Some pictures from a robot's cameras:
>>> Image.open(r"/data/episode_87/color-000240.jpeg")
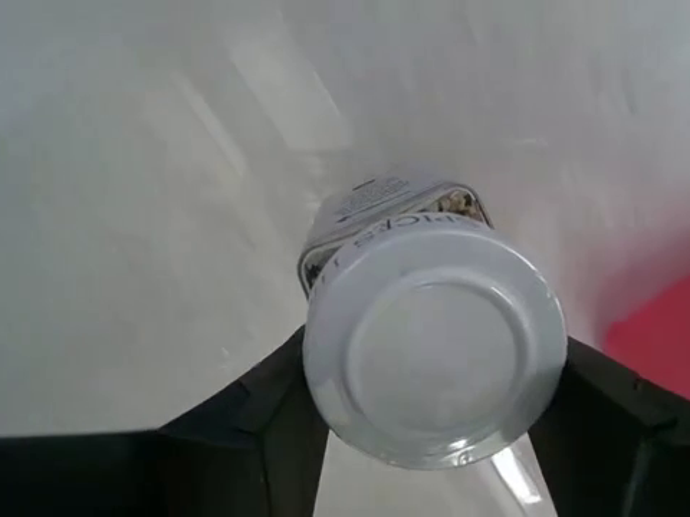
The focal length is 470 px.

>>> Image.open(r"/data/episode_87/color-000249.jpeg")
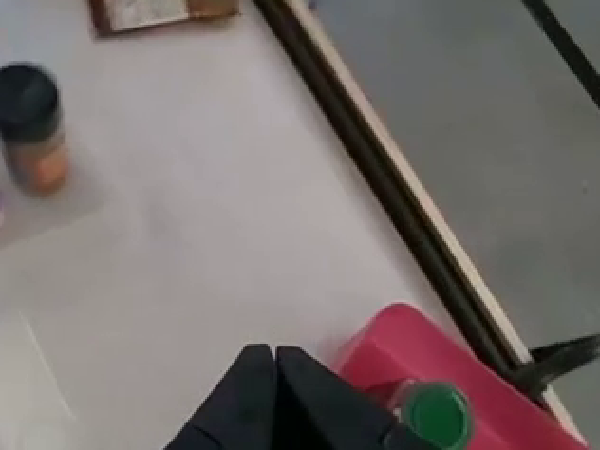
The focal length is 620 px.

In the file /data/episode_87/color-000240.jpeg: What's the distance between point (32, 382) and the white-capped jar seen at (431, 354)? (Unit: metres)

roughly 0.254 m

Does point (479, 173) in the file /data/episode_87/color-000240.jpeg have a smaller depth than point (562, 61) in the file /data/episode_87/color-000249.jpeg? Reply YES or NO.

YES

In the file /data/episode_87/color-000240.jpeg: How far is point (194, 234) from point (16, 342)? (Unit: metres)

roughly 0.112 m

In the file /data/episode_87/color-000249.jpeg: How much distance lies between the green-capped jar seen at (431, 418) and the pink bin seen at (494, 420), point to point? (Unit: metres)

roughly 0.123 m

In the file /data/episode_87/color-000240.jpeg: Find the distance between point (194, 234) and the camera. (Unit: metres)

roughly 0.225 m

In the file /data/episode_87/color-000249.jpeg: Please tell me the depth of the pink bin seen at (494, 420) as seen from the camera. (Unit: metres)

roughly 0.459 m

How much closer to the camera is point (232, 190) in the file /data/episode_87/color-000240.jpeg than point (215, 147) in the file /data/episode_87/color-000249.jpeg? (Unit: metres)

0.283 m

